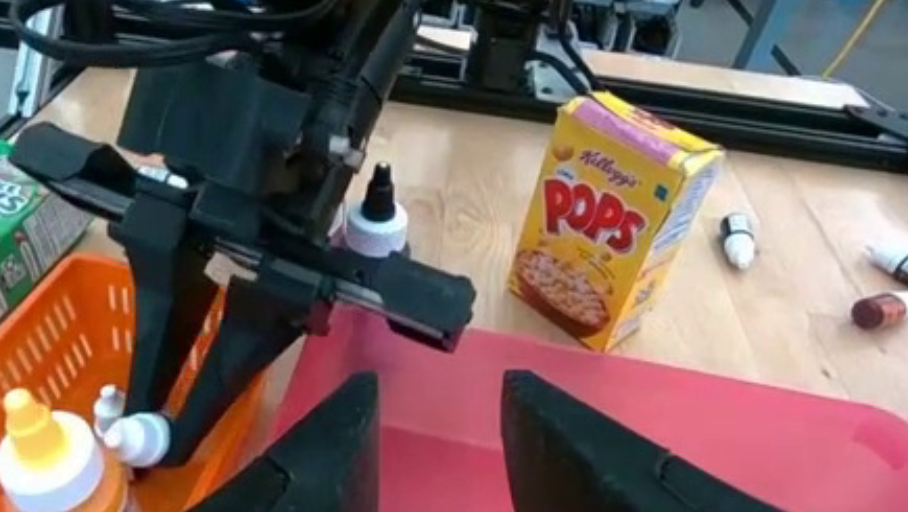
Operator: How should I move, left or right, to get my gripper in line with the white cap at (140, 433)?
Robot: Left
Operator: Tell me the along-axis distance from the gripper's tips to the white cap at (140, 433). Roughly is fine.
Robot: About 0.10 m
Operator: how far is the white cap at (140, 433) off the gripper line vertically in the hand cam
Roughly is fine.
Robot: 0.08 m down
